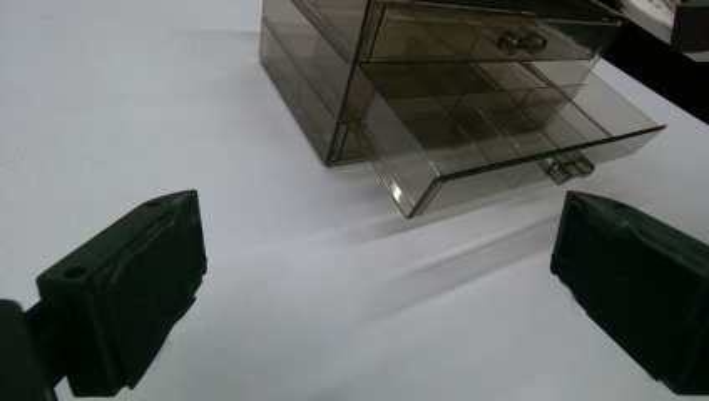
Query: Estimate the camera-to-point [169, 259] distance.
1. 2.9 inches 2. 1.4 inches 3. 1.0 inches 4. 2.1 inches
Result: 1. 2.9 inches
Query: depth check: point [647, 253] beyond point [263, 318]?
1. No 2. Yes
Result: 1. No
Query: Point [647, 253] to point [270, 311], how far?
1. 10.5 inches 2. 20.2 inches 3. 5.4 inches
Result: 3. 5.4 inches
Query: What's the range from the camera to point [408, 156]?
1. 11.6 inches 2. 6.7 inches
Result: 2. 6.7 inches
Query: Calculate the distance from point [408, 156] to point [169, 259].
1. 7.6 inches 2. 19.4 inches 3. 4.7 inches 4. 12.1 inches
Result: 3. 4.7 inches
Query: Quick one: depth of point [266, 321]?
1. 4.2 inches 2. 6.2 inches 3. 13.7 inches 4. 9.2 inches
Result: 2. 6.2 inches
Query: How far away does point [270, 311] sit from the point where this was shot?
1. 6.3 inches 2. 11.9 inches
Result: 1. 6.3 inches
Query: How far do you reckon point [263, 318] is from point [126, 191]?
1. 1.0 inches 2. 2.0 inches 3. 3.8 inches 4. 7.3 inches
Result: 3. 3.8 inches
